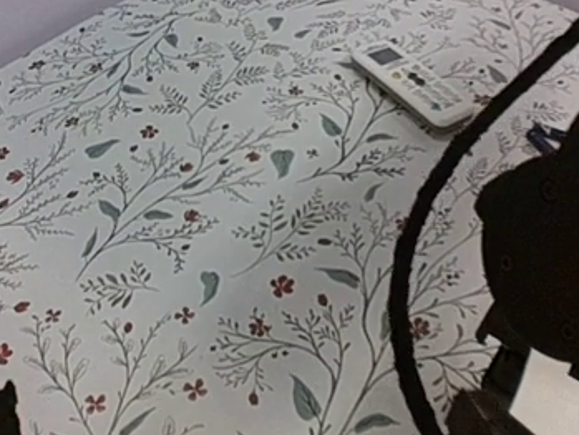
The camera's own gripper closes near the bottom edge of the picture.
State the distance between the gripper fingertips and the small remote at pixel 418,88. Answer in mm.
Answer:
~436 mm
